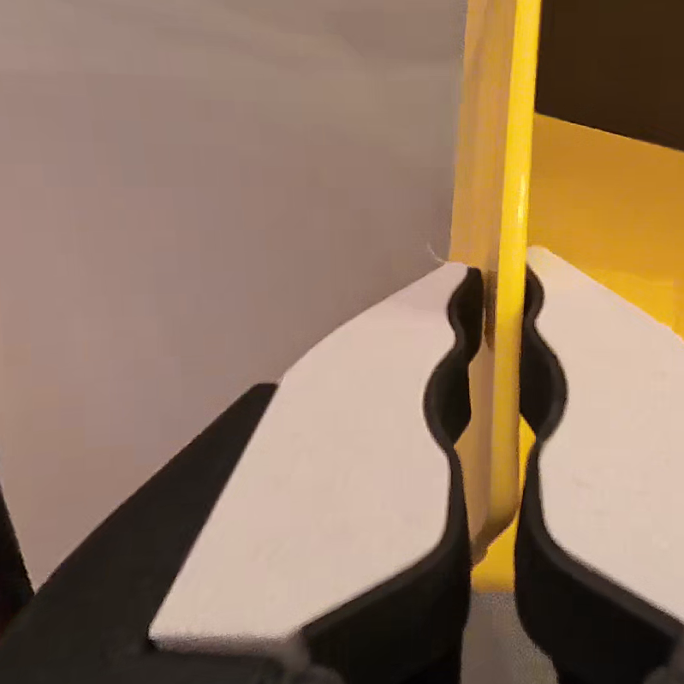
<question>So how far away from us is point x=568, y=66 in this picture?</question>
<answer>Approx. 18.8 cm.</answer>
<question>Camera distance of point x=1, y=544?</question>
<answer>Approx. 27.0 cm.</answer>
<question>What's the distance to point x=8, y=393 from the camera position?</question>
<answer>Approx. 28.2 cm.</answer>
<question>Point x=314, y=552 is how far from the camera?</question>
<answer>Approx. 7.4 cm.</answer>
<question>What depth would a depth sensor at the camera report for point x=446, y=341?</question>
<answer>Approx. 10.0 cm.</answer>
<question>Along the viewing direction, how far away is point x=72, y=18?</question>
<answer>Approx. 36.3 cm.</answer>
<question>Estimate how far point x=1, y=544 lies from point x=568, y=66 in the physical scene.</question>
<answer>Approx. 24.4 cm.</answer>
